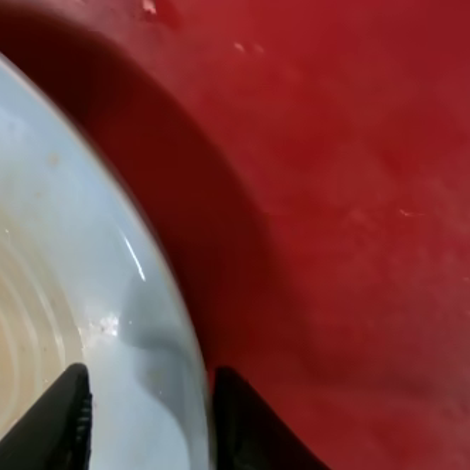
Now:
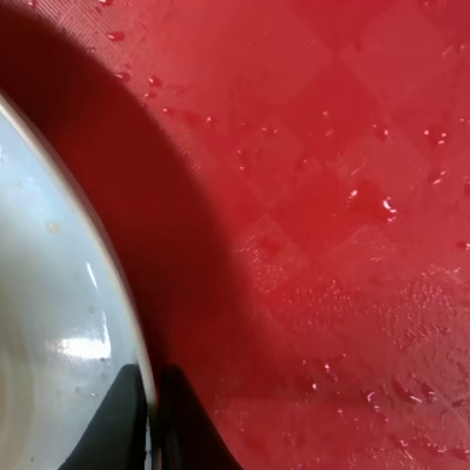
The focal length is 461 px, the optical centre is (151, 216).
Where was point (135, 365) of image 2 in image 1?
on the gripper
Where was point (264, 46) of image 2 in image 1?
out of view
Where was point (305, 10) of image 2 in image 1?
out of view
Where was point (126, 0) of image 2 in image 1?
out of view
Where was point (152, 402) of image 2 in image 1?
on the gripper
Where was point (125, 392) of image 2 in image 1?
on the gripper
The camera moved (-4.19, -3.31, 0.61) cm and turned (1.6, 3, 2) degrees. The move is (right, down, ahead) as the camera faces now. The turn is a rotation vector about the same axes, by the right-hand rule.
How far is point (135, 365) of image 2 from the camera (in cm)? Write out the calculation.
Match in image 1: it moves with the camera, so can't triangulate
Depth by eye ~ 8.9 cm
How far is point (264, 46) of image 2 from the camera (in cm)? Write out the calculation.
Match in image 1: out of view, so can't triangulate
Depth by eye ~ 7.6 cm
